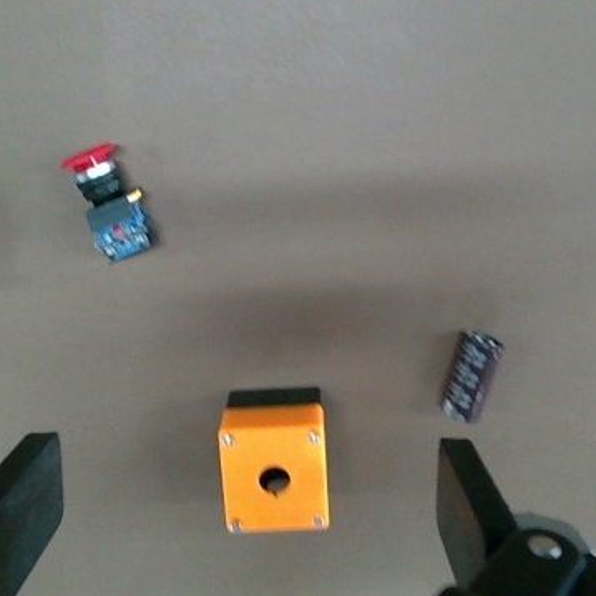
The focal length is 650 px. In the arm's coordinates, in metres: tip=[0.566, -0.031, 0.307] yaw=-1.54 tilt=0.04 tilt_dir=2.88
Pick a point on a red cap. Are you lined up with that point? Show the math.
Red cap: pixel (97, 155)
Spot straight below the gripper: (284, 234)
Gap right in the picture ≈ -0.126 m
Gap up in the picture ≈ 0.062 m
Picture right, in the arm's axes = (cos(yaw), sin(yaw)) = (cos(-1.54), sin(-1.54)) = (0.031, -1.000)
Picture up, in the arm's axes = (-sin(yaw), cos(yaw)) = (1.000, 0.031)
Move = gap right × picture right + gap up × picture up = -0.126 × (0.031, -1.000) + 0.062 × (1.000, 0.031) = (0.058, 0.128) m
Goal = tip + move = (0.566, -0.031) + (0.058, 0.128) = (0.624, 0.097) m
Distance to move = √(0.058² + 0.128²) = 0.141 m
Lined up (within 0.02 m)? 0.141 ≥ 0.02, so no
